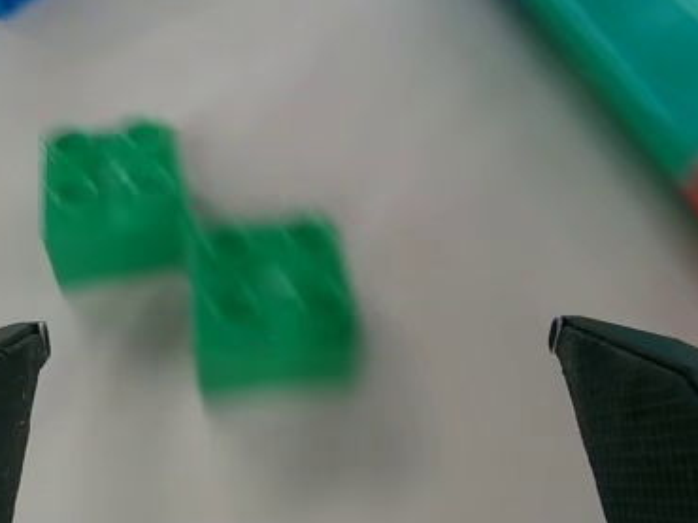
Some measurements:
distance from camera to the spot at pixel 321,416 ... 155 mm
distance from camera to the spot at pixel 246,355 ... 144 mm
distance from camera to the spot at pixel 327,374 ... 156 mm
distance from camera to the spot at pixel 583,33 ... 201 mm
